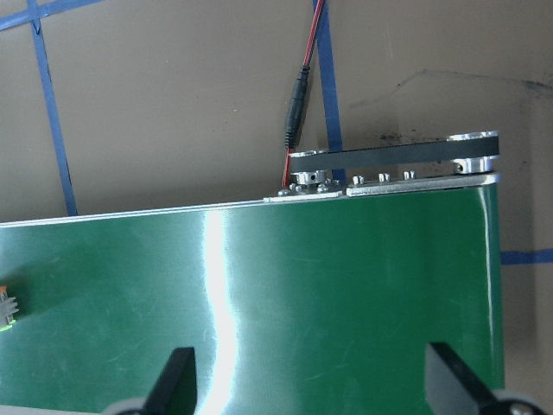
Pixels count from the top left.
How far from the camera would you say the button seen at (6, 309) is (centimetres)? The button seen at (6, 309) sits about 30.1 cm away.
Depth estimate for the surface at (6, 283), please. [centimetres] Around 30.8 cm.
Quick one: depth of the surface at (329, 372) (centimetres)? Somewhere near 25.2 cm.
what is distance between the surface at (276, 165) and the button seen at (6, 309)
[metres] Around 0.232 m, point to point.
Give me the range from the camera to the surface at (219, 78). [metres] About 0.309 m.
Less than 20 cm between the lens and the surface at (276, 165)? No.
